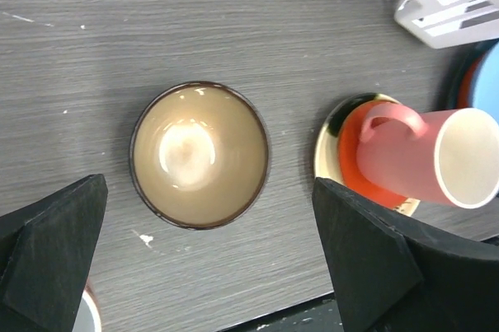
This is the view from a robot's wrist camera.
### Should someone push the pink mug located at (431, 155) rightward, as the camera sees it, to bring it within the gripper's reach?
no

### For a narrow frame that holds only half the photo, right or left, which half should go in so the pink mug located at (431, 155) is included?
right

